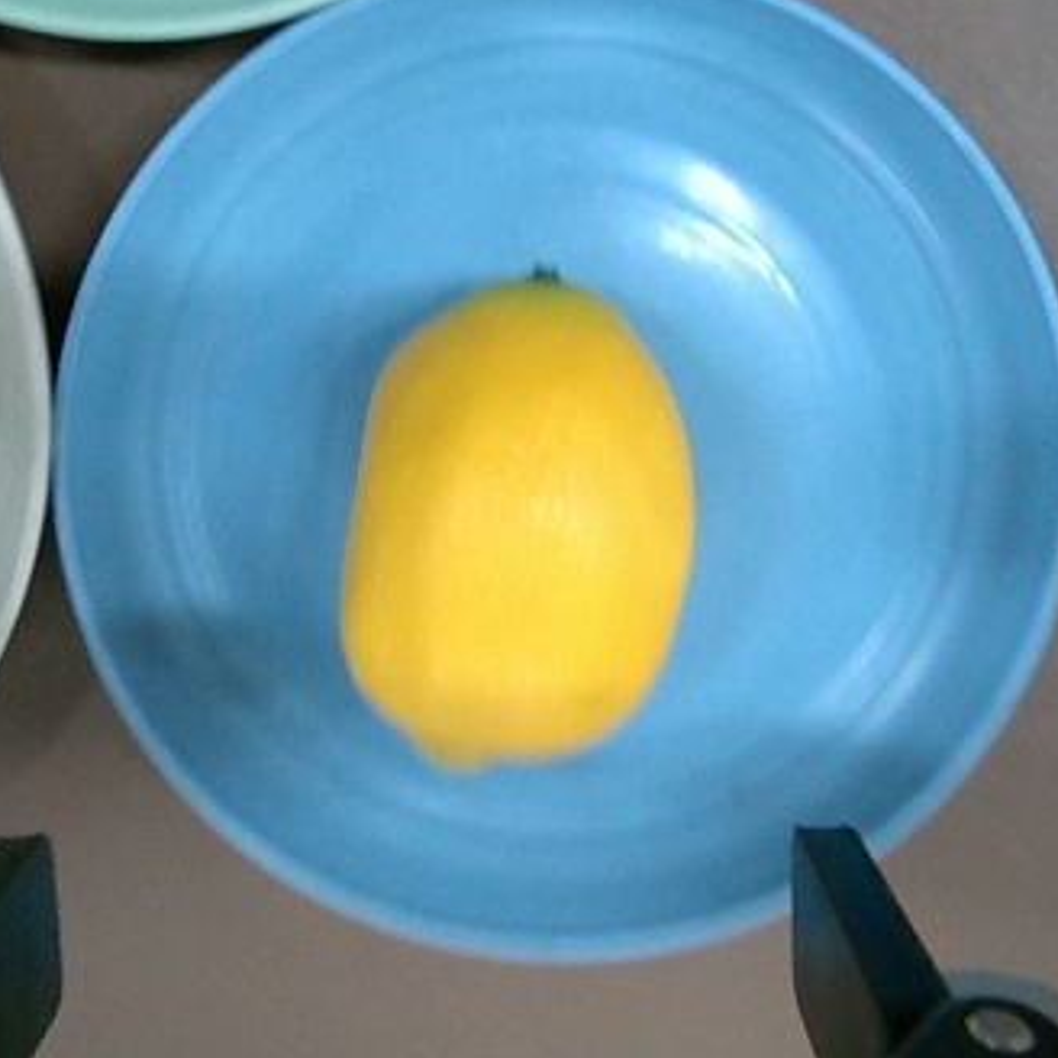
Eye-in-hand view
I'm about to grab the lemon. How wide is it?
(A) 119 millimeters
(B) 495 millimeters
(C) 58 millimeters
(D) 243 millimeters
(C) 58 millimeters
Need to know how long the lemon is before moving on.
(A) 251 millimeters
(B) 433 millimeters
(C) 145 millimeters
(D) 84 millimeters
(D) 84 millimeters
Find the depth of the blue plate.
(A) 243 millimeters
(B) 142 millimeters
(A) 243 millimeters
